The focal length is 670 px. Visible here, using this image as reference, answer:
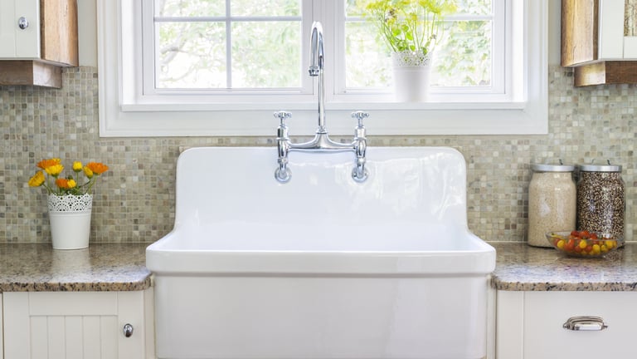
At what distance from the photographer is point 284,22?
7.37 ft

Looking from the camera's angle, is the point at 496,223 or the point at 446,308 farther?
the point at 496,223

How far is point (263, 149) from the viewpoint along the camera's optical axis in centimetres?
205

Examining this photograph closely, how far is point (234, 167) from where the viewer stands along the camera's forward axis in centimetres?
205

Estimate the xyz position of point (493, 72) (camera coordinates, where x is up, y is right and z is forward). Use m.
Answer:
(0.36, 0.58, 2.23)

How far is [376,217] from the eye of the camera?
6.65 ft

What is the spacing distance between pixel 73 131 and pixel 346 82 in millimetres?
895

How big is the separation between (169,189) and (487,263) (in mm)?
1053

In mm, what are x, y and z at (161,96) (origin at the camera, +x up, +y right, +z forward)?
(276, -526, 2244)

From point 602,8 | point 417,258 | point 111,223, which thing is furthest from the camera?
point 111,223

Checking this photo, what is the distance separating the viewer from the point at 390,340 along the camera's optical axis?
1.59m

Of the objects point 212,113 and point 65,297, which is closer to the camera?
point 65,297

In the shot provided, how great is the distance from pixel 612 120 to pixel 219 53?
1291 mm

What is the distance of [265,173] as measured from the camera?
2.04 m

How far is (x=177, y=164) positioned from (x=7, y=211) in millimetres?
582

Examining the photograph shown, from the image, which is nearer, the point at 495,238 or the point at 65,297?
the point at 65,297

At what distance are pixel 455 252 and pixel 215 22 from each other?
1193 millimetres

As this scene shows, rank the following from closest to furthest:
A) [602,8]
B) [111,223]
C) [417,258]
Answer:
[417,258]
[602,8]
[111,223]

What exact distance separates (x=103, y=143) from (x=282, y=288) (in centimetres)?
90

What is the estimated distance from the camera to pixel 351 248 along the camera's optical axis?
202 centimetres

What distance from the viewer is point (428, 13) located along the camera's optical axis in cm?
220

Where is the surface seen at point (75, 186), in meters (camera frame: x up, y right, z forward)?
(-0.02, -0.74, 2.03)

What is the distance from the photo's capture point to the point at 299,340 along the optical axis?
5.21 feet
